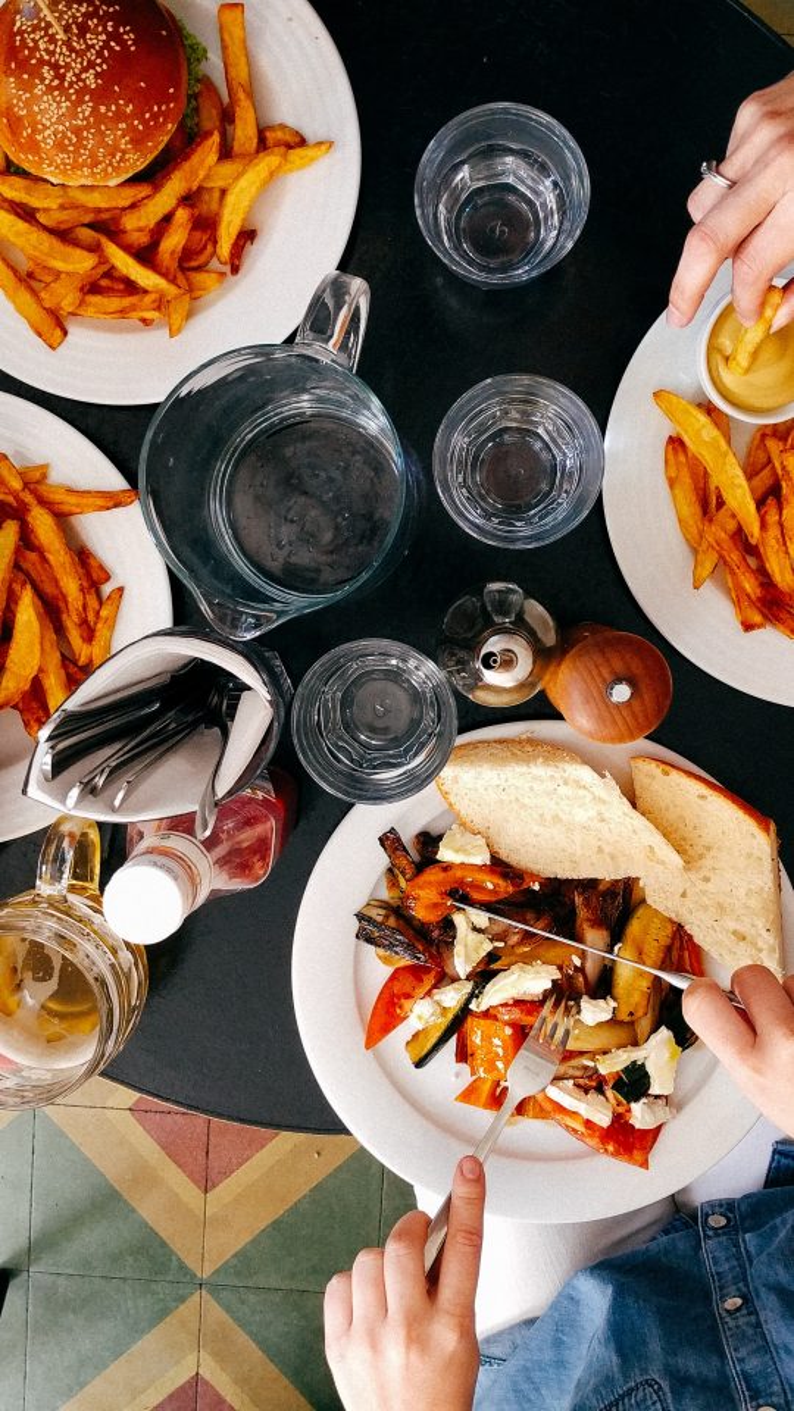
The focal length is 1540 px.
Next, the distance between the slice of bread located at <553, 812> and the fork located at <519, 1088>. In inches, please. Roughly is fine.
The fork located at <519, 1088> lies at a distance from the slice of bread located at <553, 812> of about 6 in.
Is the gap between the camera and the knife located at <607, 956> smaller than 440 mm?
nope
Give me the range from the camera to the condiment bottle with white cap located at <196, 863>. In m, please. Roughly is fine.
Measured from the camera, the condiment bottle with white cap located at <196, 863> is 0.71 m away.
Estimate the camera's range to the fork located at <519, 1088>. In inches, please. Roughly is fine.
Along the camera's viewing axis, the fork located at <519, 1088> is 31 in out.
